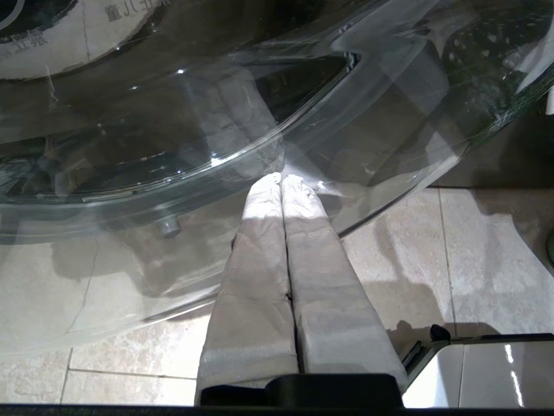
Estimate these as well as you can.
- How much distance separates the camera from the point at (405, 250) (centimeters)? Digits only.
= 75.4
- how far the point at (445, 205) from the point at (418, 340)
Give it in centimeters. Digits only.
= 28.0
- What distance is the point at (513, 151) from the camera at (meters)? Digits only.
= 0.654
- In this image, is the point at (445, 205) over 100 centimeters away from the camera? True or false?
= false
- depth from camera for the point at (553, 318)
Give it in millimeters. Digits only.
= 728
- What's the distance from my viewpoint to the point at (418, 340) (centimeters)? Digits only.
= 69.1
